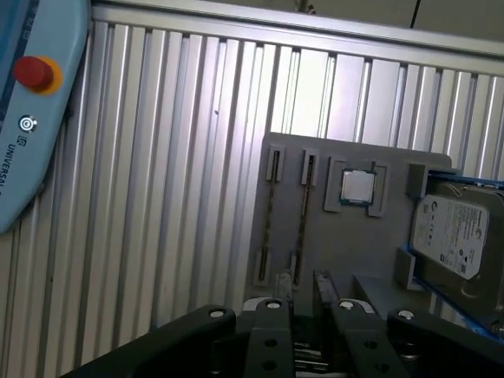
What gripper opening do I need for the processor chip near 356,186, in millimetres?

33 mm

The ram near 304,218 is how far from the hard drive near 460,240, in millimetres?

149 mm

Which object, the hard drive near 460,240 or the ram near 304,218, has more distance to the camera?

the ram

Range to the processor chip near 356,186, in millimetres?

356 mm

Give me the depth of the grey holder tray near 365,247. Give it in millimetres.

371 mm

